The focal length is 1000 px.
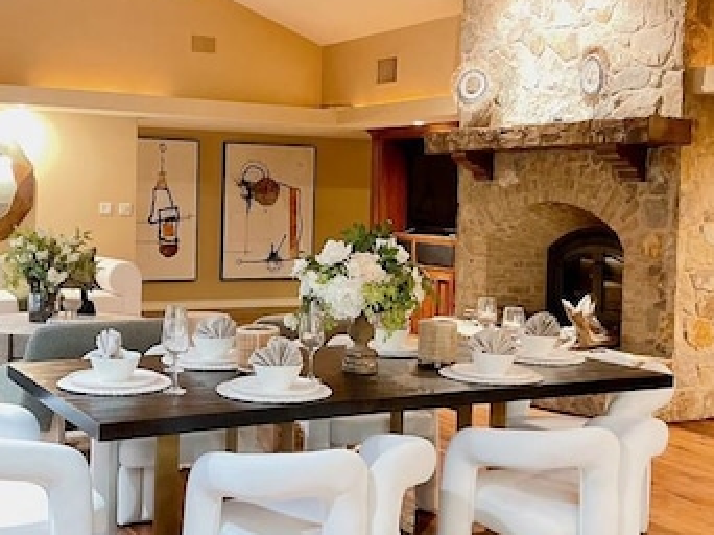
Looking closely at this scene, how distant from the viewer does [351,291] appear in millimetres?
3216

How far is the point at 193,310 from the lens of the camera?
10242 millimetres

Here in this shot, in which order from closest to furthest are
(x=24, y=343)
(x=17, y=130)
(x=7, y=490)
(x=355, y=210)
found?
1. (x=7, y=490)
2. (x=24, y=343)
3. (x=17, y=130)
4. (x=355, y=210)

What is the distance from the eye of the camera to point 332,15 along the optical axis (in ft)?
30.8

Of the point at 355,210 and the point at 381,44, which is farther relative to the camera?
the point at 355,210

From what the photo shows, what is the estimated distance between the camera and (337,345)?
12.0 ft

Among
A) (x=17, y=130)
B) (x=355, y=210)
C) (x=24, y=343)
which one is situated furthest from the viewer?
(x=355, y=210)

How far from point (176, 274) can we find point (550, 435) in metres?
7.79

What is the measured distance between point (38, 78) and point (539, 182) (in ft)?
15.2

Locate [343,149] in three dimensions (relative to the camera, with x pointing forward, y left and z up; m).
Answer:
(11.31, 0.16, 1.34)

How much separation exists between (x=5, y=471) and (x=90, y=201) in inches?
277

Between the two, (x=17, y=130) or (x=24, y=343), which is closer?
(x=24, y=343)

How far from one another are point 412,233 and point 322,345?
6432 mm

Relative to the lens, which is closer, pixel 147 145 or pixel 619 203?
pixel 619 203

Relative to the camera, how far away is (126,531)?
13.1ft

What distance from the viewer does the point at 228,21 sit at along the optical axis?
9808 mm

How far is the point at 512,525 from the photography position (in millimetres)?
3120

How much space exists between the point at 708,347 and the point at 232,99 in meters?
5.31

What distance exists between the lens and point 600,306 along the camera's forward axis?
24.9 ft

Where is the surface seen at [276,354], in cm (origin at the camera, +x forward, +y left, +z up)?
(302, 24, -26)

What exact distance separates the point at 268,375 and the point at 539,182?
4.66m

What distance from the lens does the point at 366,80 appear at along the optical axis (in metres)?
9.65

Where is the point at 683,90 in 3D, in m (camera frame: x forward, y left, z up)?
(6.16, -1.97, 1.07)
